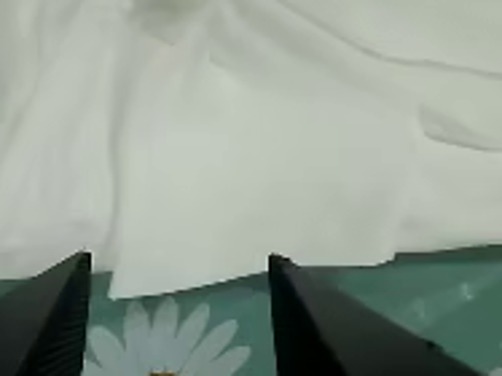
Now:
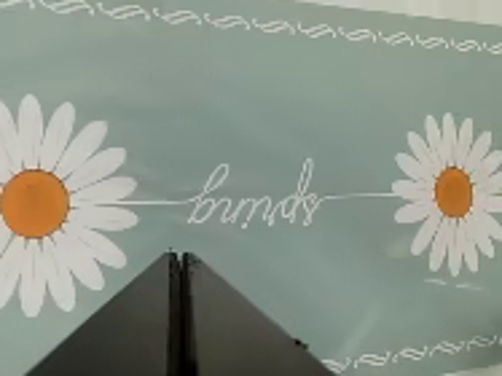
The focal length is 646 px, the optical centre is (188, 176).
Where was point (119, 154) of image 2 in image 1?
[244, 352]
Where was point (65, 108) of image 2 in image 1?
[201, 308]
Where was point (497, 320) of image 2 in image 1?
out of view
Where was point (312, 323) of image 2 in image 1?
out of view
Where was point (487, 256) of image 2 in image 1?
out of view
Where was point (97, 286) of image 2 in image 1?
out of view
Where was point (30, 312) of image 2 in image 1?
out of view
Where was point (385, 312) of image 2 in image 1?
out of view
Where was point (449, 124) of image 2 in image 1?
out of view
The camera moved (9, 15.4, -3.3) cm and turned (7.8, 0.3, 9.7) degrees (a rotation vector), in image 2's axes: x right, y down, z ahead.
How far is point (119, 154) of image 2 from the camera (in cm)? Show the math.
In image 1: (244, 352)
Lens distortion: small
Without the rotation = (244, 352) rotated by (-7.8, -0.3, -9.7) degrees = (281, 438)
Disparity in y = 438 - 154 = 284 px
Pixels from centre = 438 - 176 = 262 px
Depth = (focal length * move down - pixels from centre * move ahead) / disparity = (646 * 15.4 - 262 * (-3.3)) / 284 = (9948.4 - (-864.6)) / 284 = 10813 / 284 = 38.1 cm
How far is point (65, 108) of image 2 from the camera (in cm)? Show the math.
In image 1: (201, 308)
Lens distortion: small
Without the rotation = (201, 308) rotated by (-7.8, -0.3, -9.7) degrees = (229, 398)
Disparity in y = 398 - 108 = 290 px
Pixels from centre = 398 - 176 = 222 px
Depth = (focal length * move down - pixels from centre * move ahead) / disparity = (646 * 15.4 - 222 * (-3.3)) / 290 = (9948.4 - (-732.6)) / 290 = 10681 / 290 = 36.8 cm
